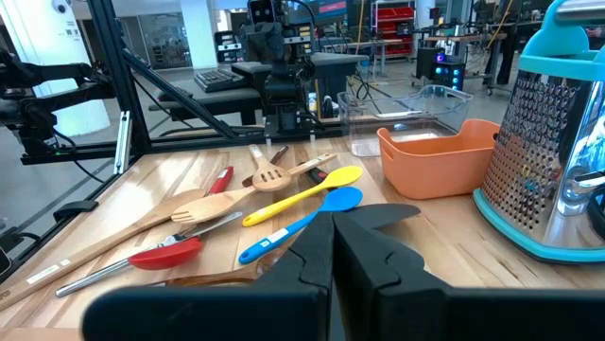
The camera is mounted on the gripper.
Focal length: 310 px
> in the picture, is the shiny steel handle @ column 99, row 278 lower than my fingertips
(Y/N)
Y.
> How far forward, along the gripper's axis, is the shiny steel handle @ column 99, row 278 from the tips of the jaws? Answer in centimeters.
Around 19.1 cm to go.
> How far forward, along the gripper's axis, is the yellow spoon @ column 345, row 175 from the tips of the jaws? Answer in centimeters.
Around 35.5 cm to go.
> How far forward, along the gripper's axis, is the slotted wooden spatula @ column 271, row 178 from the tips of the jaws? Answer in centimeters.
Around 36.0 cm to go.
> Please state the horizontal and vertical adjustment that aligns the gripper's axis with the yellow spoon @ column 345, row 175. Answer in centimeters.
Move the gripper 5.6 cm right and 12.0 cm down.
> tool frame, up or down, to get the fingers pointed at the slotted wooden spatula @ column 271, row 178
The gripper should go down.
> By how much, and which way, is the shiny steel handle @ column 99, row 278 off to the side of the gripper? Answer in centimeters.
It's 24.6 cm left.
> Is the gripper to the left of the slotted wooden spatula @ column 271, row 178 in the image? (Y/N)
N.
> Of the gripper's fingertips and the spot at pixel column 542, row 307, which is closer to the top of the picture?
The gripper's fingertips are nearer the top of the picture than the spot at pixel column 542, row 307.
